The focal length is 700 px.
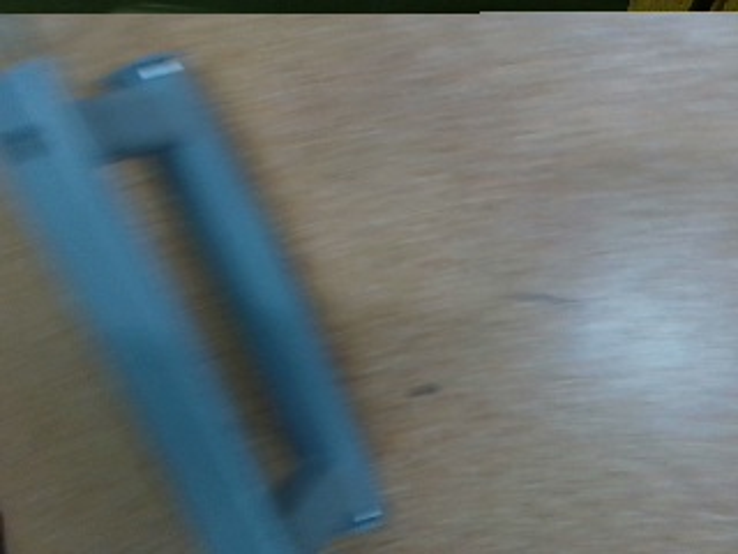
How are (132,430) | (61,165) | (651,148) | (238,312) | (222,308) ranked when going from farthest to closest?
(132,430) > (222,308) > (238,312) > (651,148) > (61,165)

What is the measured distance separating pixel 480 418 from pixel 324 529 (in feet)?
0.17

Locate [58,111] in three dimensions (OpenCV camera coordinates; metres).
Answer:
(-0.060, -0.031, 0.133)

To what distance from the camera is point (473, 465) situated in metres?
0.20

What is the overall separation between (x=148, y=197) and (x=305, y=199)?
0.164 ft

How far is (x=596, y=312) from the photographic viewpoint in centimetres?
18.0

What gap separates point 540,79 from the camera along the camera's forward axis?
167 mm

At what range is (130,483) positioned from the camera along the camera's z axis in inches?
9.80

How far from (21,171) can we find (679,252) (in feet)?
0.47

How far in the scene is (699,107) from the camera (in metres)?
0.16

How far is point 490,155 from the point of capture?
176 millimetres

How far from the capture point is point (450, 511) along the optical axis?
0.694ft

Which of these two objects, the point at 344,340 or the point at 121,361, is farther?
the point at 344,340

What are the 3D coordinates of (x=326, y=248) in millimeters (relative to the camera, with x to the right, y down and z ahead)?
(-15, -8, 197)

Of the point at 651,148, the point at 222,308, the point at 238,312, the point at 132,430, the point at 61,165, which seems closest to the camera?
the point at 61,165

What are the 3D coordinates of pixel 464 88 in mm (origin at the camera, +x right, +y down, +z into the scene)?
(20, -46, 173)

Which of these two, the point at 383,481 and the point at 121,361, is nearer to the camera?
the point at 121,361

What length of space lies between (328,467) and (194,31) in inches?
4.76

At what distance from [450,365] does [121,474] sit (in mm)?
130

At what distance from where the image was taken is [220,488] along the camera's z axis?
0.15 m

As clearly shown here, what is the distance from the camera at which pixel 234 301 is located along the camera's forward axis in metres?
0.19

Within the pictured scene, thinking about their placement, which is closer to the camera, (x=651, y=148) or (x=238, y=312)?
(x=651, y=148)

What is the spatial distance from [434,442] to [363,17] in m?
0.12
